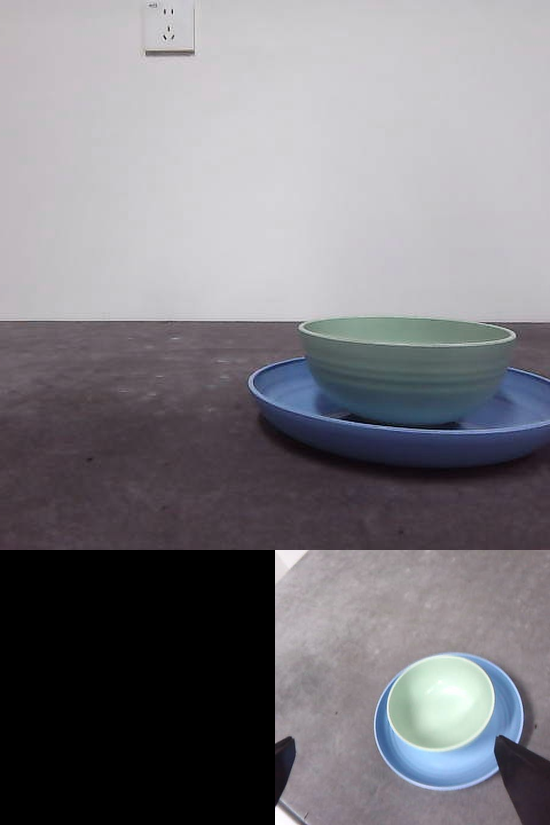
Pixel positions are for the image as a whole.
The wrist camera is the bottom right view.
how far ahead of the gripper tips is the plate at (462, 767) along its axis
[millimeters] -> About 174 millimeters, forward only.
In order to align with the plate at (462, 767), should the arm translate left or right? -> Right, as far as I can tell.
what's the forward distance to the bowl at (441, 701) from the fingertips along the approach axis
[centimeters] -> Close to 25.6 centimeters.
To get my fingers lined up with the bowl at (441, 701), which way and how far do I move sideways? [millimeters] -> About 68 millimeters to the right.
